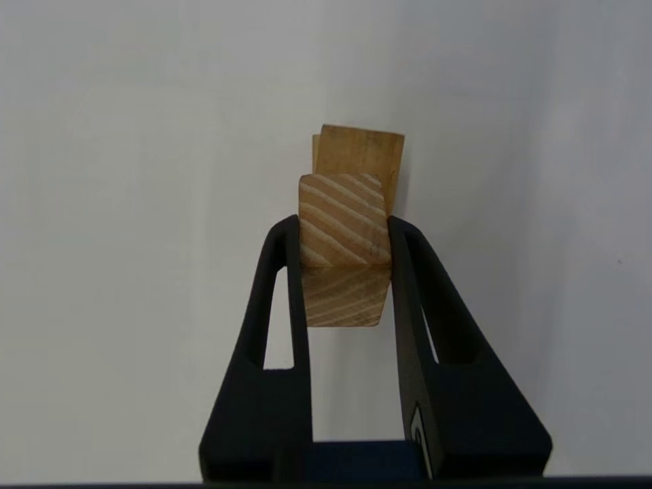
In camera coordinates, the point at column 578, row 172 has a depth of 7 inches.
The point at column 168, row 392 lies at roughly 9 inches from the camera.
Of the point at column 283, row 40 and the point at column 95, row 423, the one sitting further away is the point at column 95, row 423.
